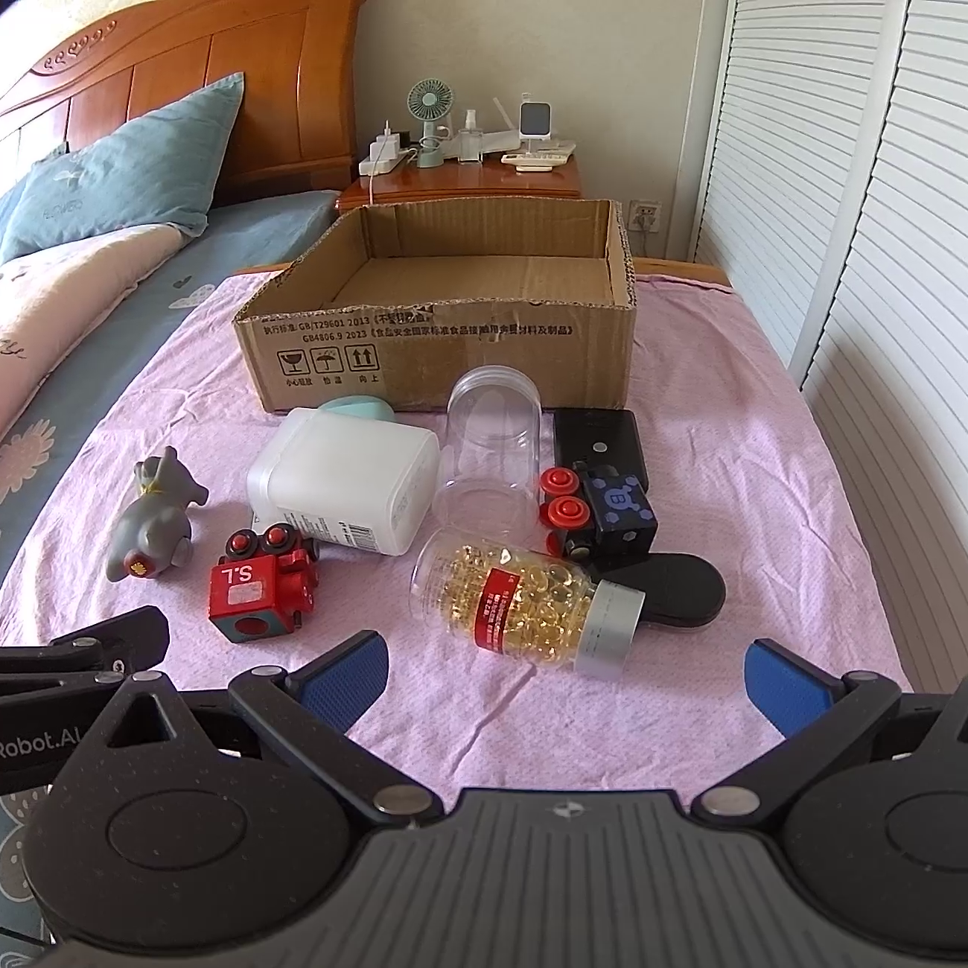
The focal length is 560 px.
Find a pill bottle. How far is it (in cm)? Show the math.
Pixel: (531, 606)
Endpoints: (507, 655), (539, 554)
Apparent size = √((539 - 507)² + (655 - 554)²) = 106 px
True size ≈ 4.3 cm
Depth = focal length × true size / apparent size = 560 × 4.3 / 106 = 22.7 cm
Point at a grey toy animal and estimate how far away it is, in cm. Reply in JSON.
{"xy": [150, 539], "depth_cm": 22.1}
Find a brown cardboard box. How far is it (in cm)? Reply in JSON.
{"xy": [452, 314], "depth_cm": 29.4}
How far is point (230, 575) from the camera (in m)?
0.225
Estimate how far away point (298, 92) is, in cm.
83.5
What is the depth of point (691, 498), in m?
0.310
